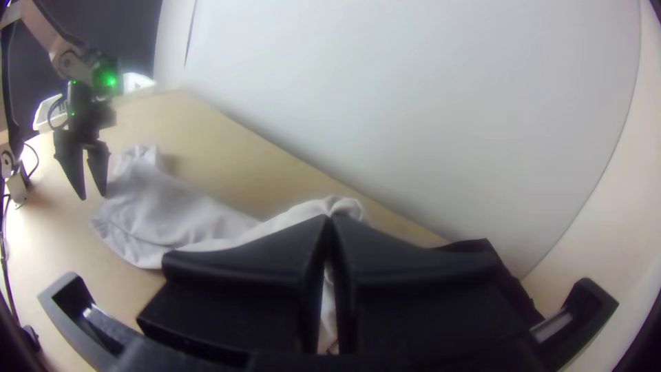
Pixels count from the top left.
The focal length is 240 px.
Does point (524, 198) sit beyond the 30 centimetres mark from the camera?
yes
Does point (509, 184) sit beyond the 30 centimetres mark from the camera?
yes
Does point (299, 87) sit beyond the 150 centimetres mark from the camera?
no
Does point (344, 79) sit beyond the 160 centimetres mark from the camera?
no
Does point (237, 178) sit beyond the 27 centimetres mark from the camera?
yes
Does point (226, 148) sit beyond the 100 centimetres mark from the camera?
no
